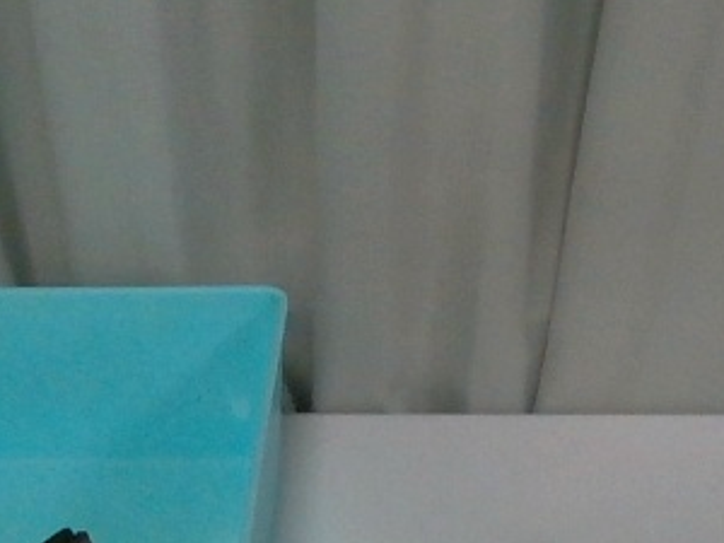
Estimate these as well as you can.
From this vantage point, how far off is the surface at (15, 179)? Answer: 49.0cm
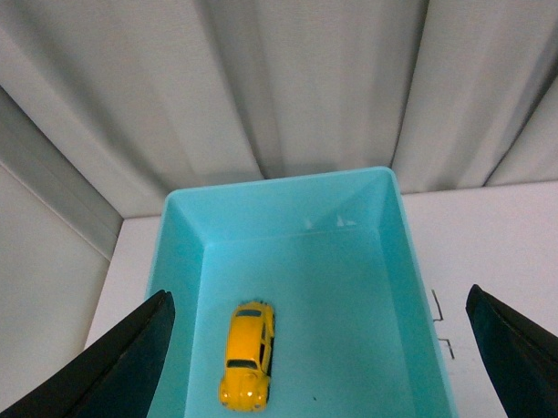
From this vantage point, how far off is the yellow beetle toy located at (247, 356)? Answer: 33.1cm
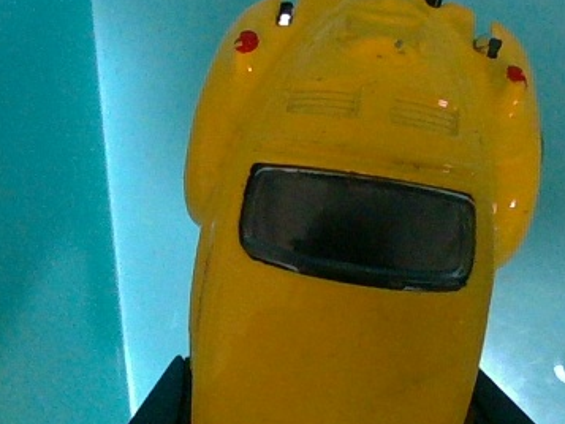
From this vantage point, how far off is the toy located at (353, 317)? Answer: 7.3cm
